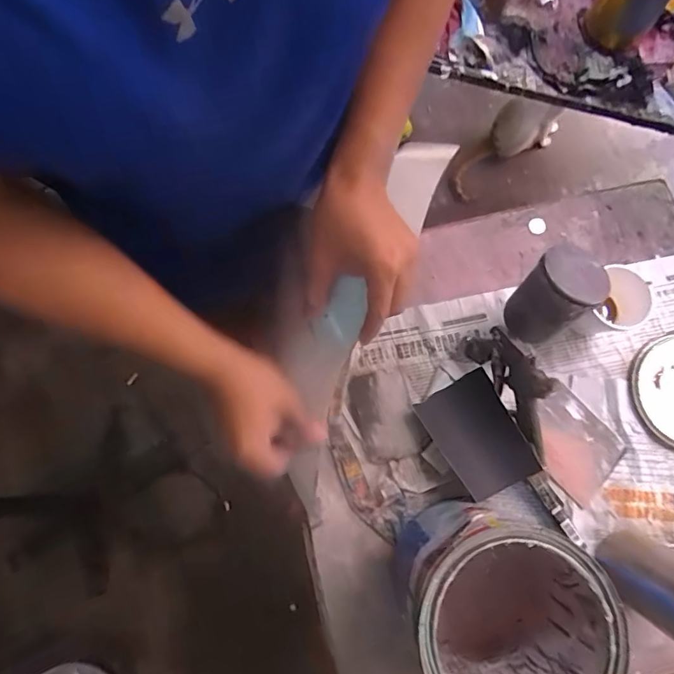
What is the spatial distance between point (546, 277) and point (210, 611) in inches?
49.55

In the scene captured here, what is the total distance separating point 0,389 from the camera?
137.6 cm

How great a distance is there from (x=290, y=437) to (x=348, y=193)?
239 mm

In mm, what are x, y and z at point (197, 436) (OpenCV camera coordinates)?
(-391, 282, 1376)

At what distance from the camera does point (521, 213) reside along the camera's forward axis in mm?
666

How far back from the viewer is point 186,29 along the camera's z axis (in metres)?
0.232

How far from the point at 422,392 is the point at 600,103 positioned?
582mm

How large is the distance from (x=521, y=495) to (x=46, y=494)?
121.9 centimetres

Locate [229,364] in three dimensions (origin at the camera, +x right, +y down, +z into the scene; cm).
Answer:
(-10.0, 2.6, 45.5)

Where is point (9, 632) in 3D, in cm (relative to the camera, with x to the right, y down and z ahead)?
(-70.5, 63.9, 107.8)

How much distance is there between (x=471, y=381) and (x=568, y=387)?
5.26 inches

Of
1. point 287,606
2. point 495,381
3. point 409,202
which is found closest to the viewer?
point 409,202

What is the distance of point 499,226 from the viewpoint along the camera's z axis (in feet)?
2.191

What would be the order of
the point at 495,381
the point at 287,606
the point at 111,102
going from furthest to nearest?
1. the point at 287,606
2. the point at 495,381
3. the point at 111,102

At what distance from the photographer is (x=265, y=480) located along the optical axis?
133.5 centimetres

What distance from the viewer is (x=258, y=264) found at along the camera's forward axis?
1.683 ft

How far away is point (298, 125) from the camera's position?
330 millimetres

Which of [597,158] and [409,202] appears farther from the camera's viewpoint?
[597,158]

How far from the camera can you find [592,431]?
23.32 inches

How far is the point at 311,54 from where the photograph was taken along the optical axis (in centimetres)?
27.4

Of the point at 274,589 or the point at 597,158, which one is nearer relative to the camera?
the point at 274,589

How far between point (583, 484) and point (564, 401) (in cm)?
10.5
